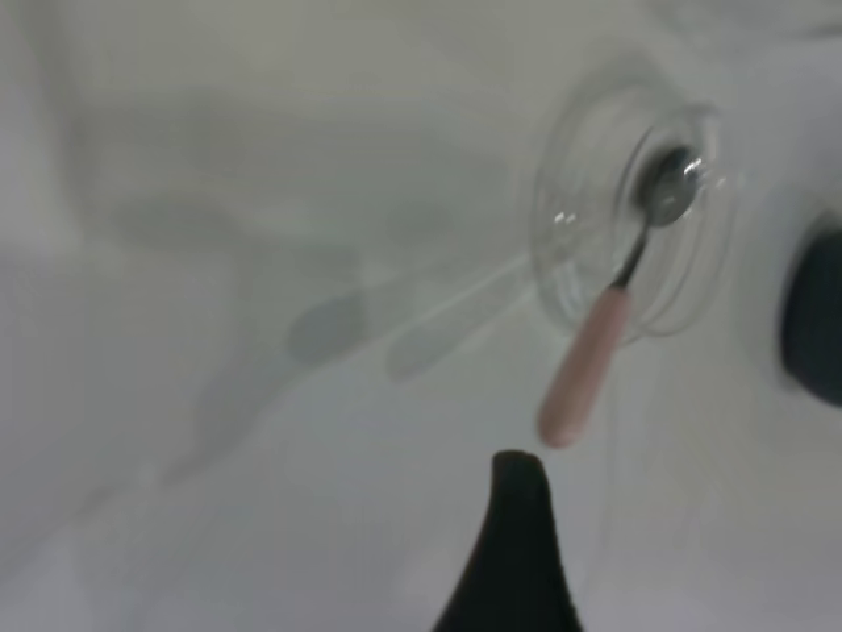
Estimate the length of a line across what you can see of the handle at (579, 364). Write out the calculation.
Real size ≈ 1.0 cm
Endpoints: (566, 358), (604, 375)
Size in the image = √((604 - 566)² + (375 - 358)²) = 42 px
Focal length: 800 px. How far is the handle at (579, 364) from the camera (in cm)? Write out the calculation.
Depth = focal length × real size / size in the image = 800 × 1.0 / 42 = 19.0 cm
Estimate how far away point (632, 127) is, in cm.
27.2
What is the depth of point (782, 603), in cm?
47.6
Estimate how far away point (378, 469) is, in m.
0.224
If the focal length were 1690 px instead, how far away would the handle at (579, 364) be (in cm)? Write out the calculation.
Depth = focal length × real size / size in the image = 1690 × 1.0 / 42 = 40.2 cm
